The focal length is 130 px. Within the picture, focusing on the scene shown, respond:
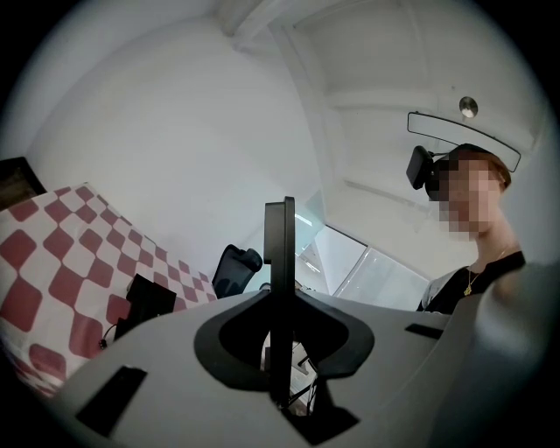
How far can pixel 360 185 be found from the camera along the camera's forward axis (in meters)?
2.313

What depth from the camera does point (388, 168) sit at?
5.597ft

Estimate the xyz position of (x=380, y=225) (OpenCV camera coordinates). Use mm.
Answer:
(1674, -29, 1917)

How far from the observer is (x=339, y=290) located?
5.538ft

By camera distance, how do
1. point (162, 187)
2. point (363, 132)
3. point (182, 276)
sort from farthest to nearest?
point (363, 132), point (162, 187), point (182, 276)

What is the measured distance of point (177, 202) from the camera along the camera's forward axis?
88.8 centimetres

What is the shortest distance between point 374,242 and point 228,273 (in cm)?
209.3

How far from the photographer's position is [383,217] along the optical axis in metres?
1.952

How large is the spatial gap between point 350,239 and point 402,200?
1231 millimetres

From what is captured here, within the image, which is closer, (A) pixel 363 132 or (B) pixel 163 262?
(B) pixel 163 262

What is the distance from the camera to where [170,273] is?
43.8cm

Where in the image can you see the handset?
(280,262)

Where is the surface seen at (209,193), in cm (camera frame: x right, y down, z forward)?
(-60.6, -28.5, 103.5)

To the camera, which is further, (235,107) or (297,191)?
(297,191)

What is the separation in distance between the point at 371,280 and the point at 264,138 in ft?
7.378

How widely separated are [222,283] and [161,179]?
956 mm

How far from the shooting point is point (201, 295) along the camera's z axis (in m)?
0.519

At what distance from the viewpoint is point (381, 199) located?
211.9 centimetres
